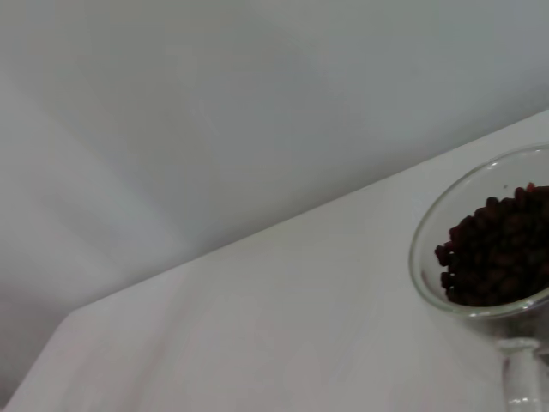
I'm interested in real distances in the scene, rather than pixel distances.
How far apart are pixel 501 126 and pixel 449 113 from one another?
40mm

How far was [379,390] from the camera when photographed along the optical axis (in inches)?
12.81

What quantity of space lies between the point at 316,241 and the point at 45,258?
18.74 inches

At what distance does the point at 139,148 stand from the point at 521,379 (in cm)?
42.0

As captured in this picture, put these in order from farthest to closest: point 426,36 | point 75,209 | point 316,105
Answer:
point 75,209 > point 316,105 > point 426,36

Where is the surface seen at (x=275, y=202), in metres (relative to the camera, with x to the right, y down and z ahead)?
(-0.005, -0.005, 0.553)

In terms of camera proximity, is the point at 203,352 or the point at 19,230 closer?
the point at 203,352

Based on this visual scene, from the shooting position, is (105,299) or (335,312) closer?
(335,312)

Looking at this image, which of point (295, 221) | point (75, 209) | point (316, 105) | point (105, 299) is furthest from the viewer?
point (105, 299)

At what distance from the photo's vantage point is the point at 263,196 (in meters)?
0.551

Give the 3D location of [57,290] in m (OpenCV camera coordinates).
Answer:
(-0.355, 0.133, 0.834)

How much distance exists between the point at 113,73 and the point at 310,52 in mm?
191

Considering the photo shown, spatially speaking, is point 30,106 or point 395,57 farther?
point 30,106

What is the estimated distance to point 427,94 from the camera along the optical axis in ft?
1.348

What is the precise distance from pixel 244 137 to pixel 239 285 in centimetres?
14.8

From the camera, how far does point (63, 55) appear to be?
18.94 inches

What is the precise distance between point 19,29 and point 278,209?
0.297m

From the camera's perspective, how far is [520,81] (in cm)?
38.0

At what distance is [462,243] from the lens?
30.6 cm

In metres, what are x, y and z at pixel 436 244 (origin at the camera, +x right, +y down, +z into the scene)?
(0.096, 0.023, 0.320)

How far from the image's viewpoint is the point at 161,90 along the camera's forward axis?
1.582 ft

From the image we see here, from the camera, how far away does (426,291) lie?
292 mm

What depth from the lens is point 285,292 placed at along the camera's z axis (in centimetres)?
45.9
